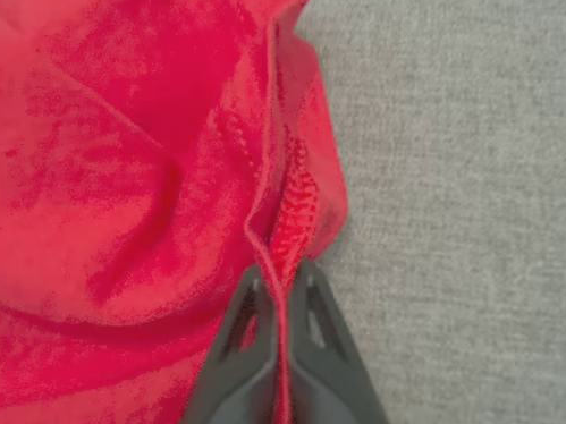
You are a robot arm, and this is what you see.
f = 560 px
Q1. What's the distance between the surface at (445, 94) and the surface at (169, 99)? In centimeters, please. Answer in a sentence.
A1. The Euclidean distance from the surface at (445, 94) to the surface at (169, 99) measures 6.5 centimetres.

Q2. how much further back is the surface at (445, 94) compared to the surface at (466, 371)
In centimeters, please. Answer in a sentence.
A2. From the viewpoint, the surface at (445, 94) is farther than the surface at (466, 371) by approximately 3.5 centimetres.

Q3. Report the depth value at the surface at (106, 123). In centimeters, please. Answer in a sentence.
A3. The camera is separated from the surface at (106, 123) by 11.1 centimetres.

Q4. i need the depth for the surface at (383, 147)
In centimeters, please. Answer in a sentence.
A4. Relative to the camera, the surface at (383, 147) sits at a depth of 12.9 centimetres.

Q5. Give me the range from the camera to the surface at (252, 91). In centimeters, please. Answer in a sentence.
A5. The surface at (252, 91) is at a depth of 11.4 centimetres.

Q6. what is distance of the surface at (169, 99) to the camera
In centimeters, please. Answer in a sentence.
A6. Measured from the camera, the surface at (169, 99) is 12.4 centimetres away.

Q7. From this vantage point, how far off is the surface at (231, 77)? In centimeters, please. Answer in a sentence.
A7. In camera coordinates, the surface at (231, 77) has a depth of 11.9 centimetres.

